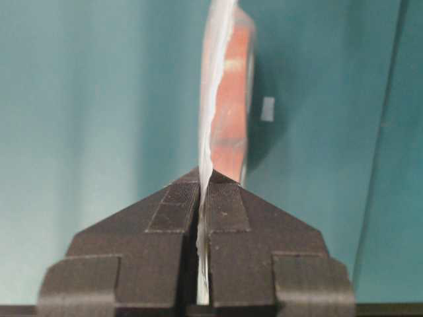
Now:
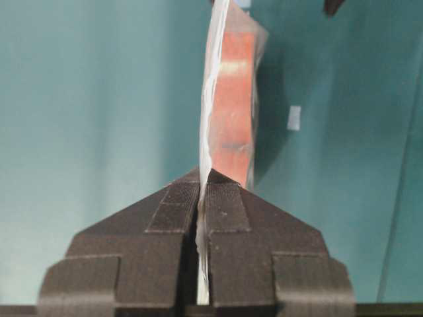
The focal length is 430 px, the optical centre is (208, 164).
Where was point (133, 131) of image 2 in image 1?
[107, 120]
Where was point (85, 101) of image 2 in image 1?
[59, 89]
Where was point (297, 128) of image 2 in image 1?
[271, 120]
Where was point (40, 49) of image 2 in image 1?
[14, 36]
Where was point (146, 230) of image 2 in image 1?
on the gripper
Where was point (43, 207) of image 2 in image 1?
[15, 196]
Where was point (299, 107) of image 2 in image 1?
[272, 99]
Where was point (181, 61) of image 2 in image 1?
[155, 51]
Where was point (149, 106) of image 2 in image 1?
[123, 95]
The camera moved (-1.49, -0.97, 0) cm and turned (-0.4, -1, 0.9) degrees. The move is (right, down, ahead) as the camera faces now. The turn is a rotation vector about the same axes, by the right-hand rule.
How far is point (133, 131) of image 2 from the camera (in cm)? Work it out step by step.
Match in image 1: (107, 120)
Lens distortion: small
Corrected for the turn = (107, 120) rotated by (0.4, 1, -0.9) degrees = (114, 119)
Parallax in x = 114 - 133 = -19 px
Pixels from centre = 114 - 208 = -94 px
Depth = (focal length * move right - pixels from centre * move ahead) / parallax = (430 * (-1.49) - (-94) * 0) / (-19) = (-640.7 - 0) / (-19) = -640.7 / (-19) = 33.7 cm
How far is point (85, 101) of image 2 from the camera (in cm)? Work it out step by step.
Match in image 1: (59, 89)
Lens distortion: small
Corrected for the turn = (59, 89) rotated by (0.4, 1, -0.9) degrees = (66, 89)
Parallax in x = 66 - 85 = -19 px
Pixels from centre = 66 - 208 = -142 px
Depth = (focal length * move right - pixels from centre * move ahead) / parallax = (430 * (-1.49) - (-142) * 0) / (-19) = (-640.7 - 0) / (-19) = -640.7 / (-19) = 33.7 cm
